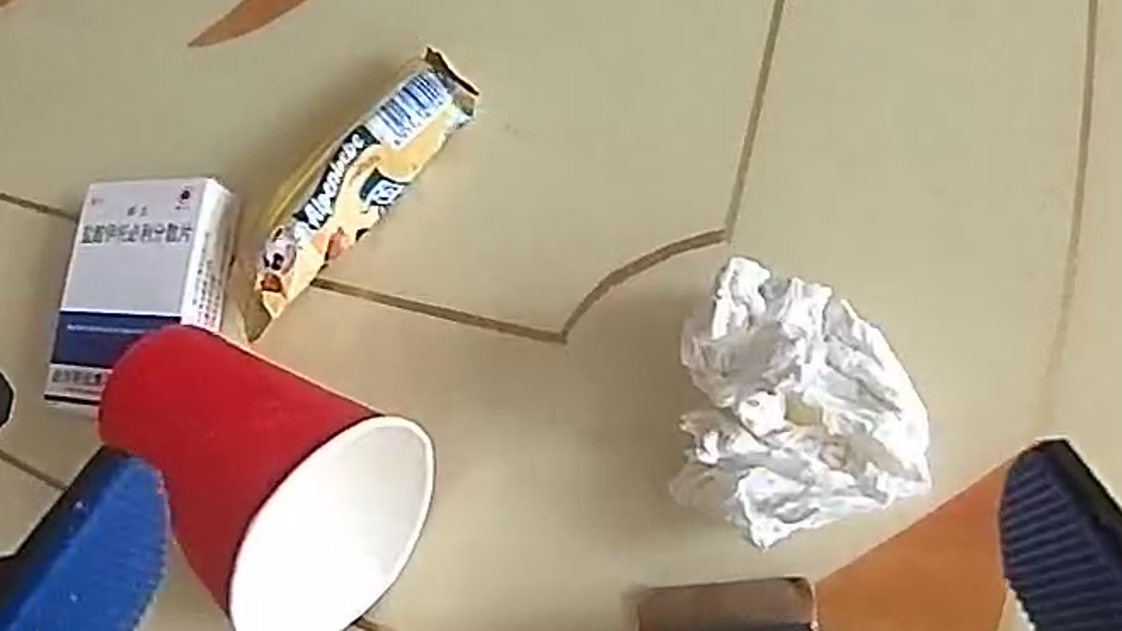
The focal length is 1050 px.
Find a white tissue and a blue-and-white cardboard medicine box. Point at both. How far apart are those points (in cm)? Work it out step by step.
White tissue: at (814, 429), depth ~ 26.1 cm
Blue-and-white cardboard medicine box: at (152, 245), depth ~ 34.1 cm
Gap in the image plane ~ 21.3 cm
Depth gap = 34.1 - 26.1 = 8.0 cm
Straight-line distance = sqrt(gap in the image plane**2 + depth gap**2) = sqrt(21.3**2 + 8.0**2) = 22.8 cm
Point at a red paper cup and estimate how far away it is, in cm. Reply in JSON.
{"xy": [295, 490], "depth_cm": 24.4}
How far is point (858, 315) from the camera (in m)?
0.28
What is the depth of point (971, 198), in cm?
28.7
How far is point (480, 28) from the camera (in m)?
0.36
